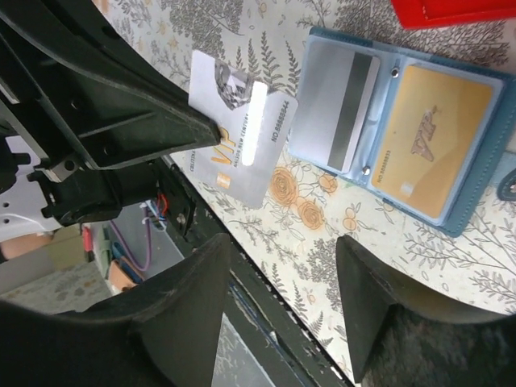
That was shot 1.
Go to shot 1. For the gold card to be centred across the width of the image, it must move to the left.
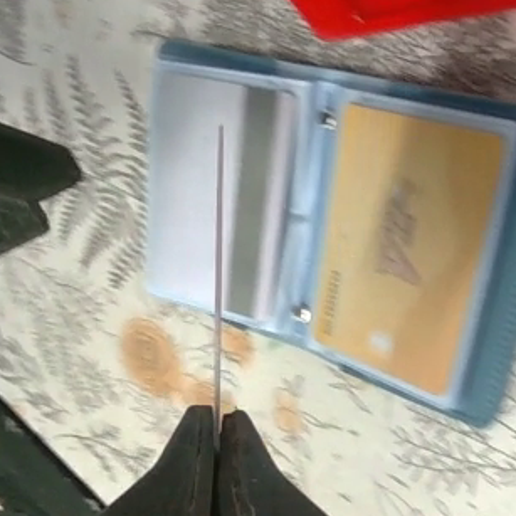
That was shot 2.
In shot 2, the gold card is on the right.
